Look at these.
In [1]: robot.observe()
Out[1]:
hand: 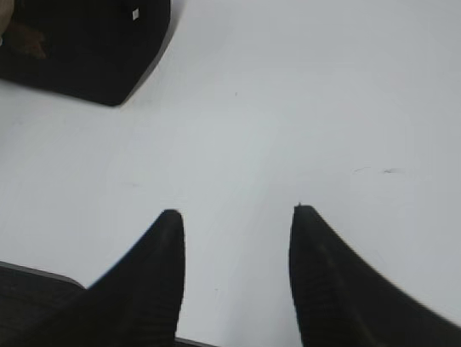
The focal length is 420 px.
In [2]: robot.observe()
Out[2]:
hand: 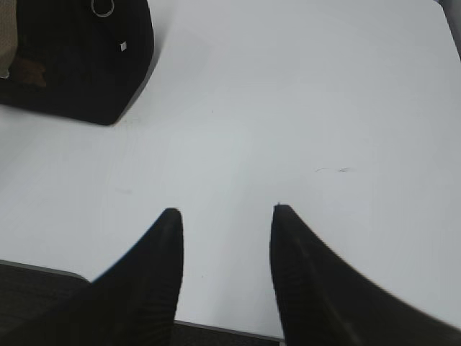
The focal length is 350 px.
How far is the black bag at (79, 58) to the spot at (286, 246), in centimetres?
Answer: 36.2 cm
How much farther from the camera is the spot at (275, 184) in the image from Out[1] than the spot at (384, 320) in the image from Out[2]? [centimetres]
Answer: 31.6 cm
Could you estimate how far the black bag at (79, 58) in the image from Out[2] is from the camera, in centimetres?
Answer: 38.2 cm
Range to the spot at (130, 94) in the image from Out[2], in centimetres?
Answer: 44.3 cm
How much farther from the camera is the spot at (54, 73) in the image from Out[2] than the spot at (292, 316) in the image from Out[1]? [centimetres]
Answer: 6.6 cm
